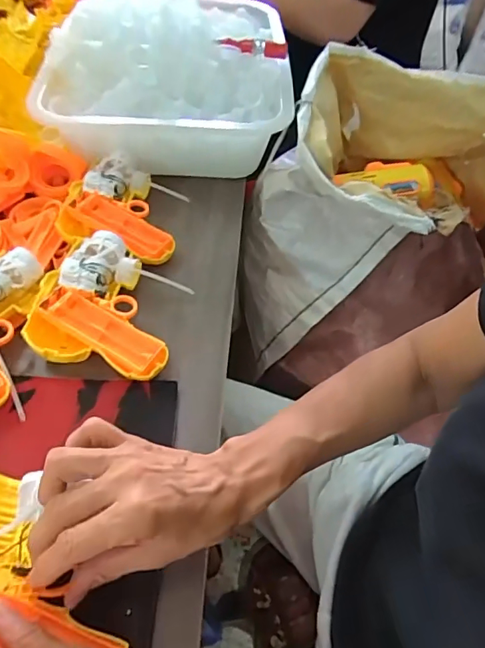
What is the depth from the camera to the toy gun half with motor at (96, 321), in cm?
43.3
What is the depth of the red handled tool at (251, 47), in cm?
58.2
